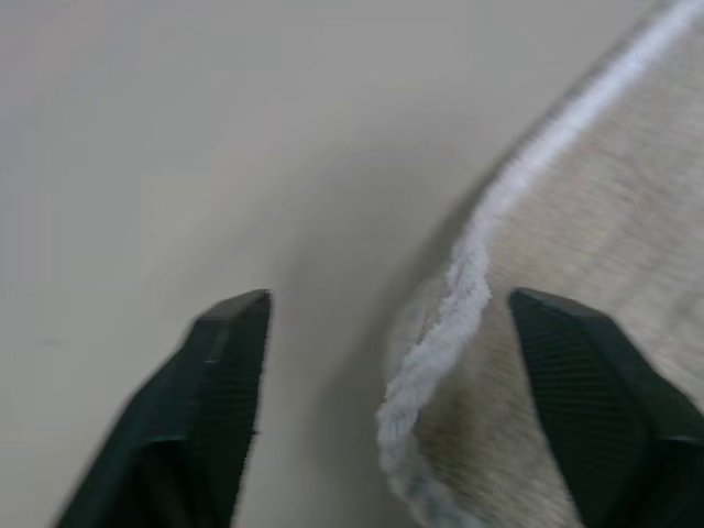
Straight-line distance, the surface at (583, 253) to the surface at (612, 230): 0.010 m.
The surface at (612, 230) is at a depth of 0.121 m.
The distance between the camera and the surface at (641, 23) comes out to 0.142 m.
Taking depth into account, the surface at (680, 289) and the surface at (641, 23) are 0.093 m apart.
The range from the camera to the surface at (558, 451) is 0.081 m.
